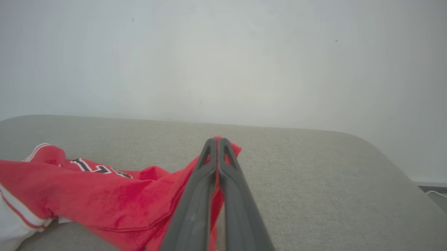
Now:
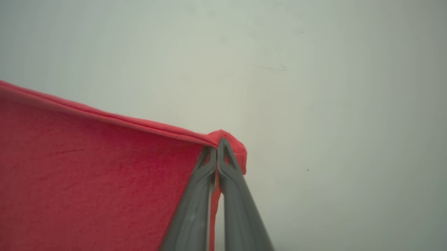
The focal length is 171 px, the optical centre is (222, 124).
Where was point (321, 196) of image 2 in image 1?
[348, 77]
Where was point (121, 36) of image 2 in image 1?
out of view
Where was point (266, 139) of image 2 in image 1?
[284, 16]
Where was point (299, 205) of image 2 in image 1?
[323, 91]
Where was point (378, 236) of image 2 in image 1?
[405, 114]
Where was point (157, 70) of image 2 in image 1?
out of view
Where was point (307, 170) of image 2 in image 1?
[334, 48]
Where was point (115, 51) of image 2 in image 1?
out of view
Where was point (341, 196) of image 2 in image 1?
[370, 74]
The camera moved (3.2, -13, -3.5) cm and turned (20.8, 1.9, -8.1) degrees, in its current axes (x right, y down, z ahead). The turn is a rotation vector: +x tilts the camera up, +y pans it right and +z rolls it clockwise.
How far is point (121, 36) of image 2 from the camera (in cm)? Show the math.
In image 1: out of view, so can't triangulate
Depth by eye ≈ 55.8 cm
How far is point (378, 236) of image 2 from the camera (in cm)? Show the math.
In image 1: (405, 114)
Lens distortion: too large to triangulate
Depth by eye ≈ 51.1 cm
